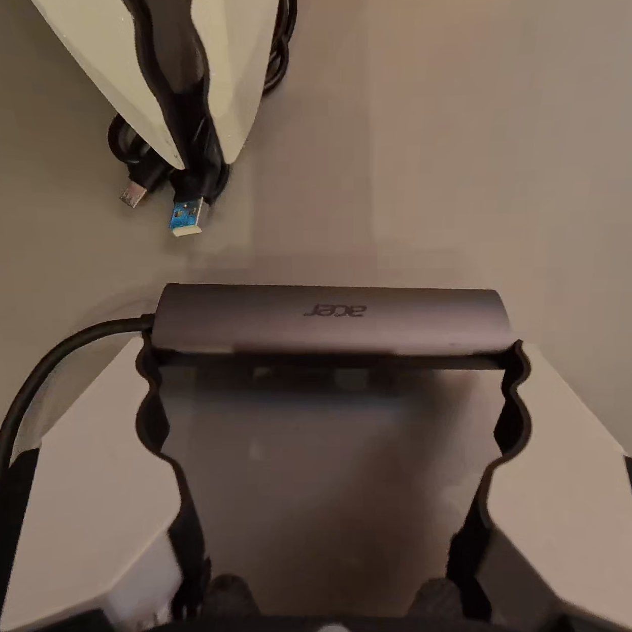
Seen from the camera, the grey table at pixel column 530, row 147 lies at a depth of 19.4 cm.
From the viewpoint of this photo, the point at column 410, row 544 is 13.2 cm away.
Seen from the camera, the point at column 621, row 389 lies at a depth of 15.8 cm.
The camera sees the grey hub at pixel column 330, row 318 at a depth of 12.6 cm.
